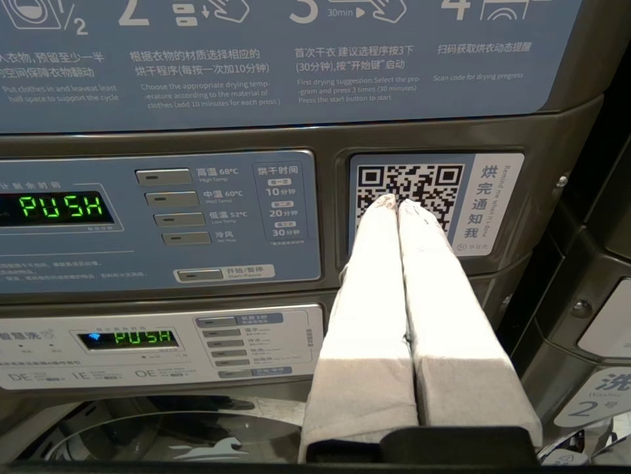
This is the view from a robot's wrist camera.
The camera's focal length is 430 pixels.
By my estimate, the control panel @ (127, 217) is 25.6 cm from the camera.
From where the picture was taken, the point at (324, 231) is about 27.0 cm away.
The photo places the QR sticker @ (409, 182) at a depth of 24.8 cm.
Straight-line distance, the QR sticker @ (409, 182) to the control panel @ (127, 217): 16.2 cm.
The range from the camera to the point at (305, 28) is 18.4 cm.
